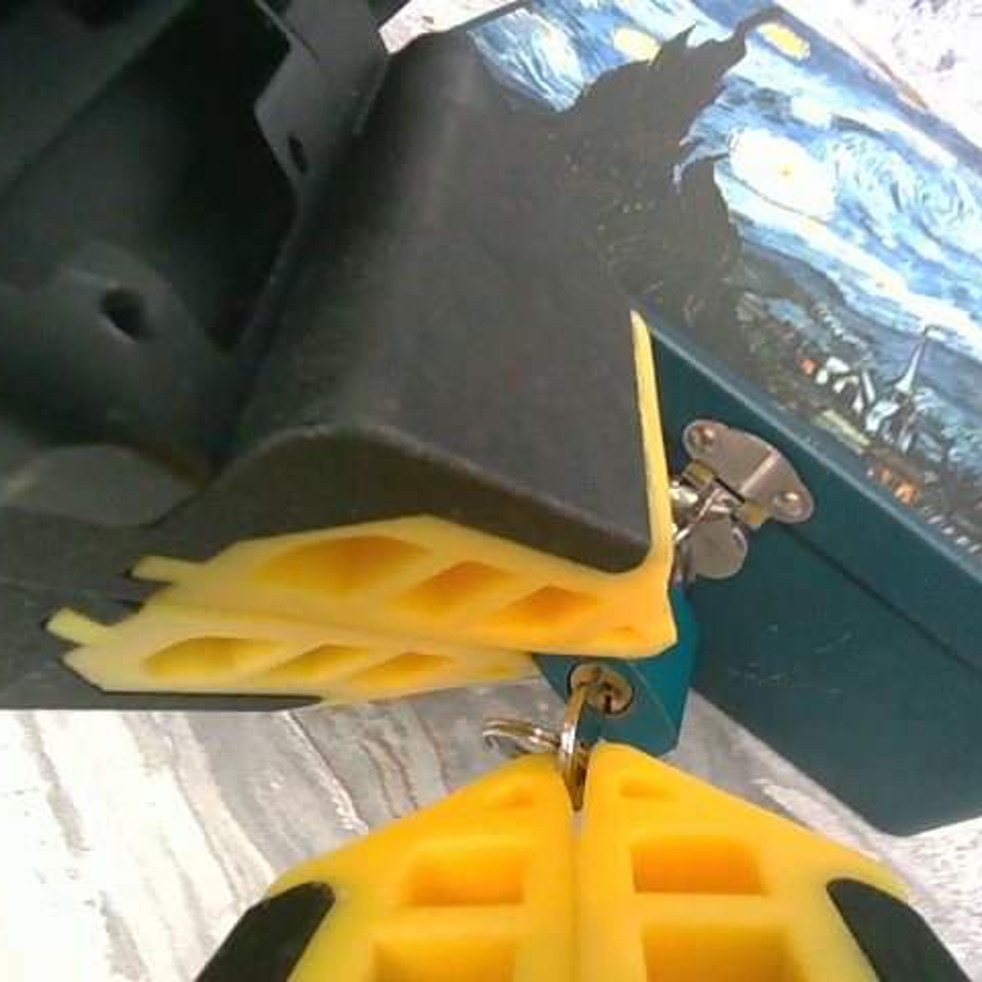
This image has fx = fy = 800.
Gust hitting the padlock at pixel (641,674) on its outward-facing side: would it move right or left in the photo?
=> left
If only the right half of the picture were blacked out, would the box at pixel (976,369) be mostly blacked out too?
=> yes
